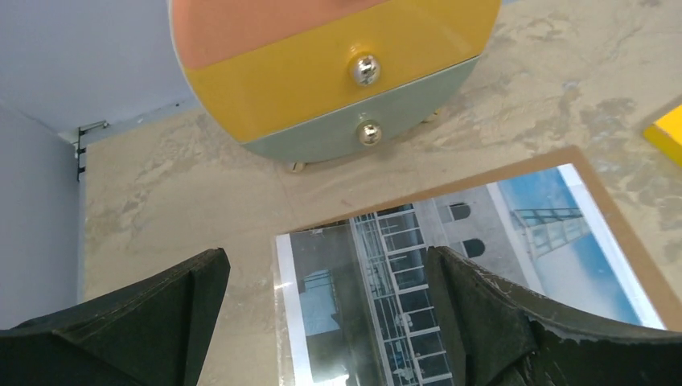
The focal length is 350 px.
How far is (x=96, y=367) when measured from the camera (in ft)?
0.232

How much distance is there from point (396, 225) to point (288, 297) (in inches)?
4.76

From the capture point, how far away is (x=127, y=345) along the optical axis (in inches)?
3.16

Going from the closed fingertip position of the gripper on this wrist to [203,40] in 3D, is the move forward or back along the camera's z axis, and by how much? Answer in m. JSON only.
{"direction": "forward", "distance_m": 0.043}

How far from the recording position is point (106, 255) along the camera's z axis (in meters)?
0.358

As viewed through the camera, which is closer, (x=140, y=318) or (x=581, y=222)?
(x=140, y=318)

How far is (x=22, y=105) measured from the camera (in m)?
0.393

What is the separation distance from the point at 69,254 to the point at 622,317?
1.746 ft

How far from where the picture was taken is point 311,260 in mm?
326

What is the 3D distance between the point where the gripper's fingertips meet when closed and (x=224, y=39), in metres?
0.136

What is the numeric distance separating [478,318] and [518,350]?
0.073 feet

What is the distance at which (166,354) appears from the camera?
0.097 metres

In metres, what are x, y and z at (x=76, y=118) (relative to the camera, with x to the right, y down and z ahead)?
(-0.339, -0.098, 0.430)

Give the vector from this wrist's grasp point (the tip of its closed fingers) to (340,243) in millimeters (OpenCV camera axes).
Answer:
(2, 20, 181)

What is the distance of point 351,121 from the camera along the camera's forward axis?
29.5cm

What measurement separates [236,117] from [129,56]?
0.232m

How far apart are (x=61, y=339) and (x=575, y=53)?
0.487 meters

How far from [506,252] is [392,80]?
0.181 metres

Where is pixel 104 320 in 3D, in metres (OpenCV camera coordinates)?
(-0.052, 0.026, 0.073)

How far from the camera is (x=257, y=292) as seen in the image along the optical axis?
0.322m

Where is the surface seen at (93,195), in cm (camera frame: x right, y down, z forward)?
(-28.7, -0.2, 38.9)

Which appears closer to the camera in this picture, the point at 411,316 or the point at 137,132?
the point at 411,316

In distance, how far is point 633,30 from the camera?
0.389 metres

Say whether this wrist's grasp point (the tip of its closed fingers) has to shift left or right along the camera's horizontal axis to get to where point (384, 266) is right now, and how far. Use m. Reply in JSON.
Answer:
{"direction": "right", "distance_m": 0.042}

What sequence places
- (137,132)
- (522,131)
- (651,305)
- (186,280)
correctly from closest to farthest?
(186,280), (651,305), (522,131), (137,132)

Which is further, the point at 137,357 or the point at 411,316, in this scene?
the point at 411,316

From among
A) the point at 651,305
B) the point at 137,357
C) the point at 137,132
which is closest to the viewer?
the point at 137,357
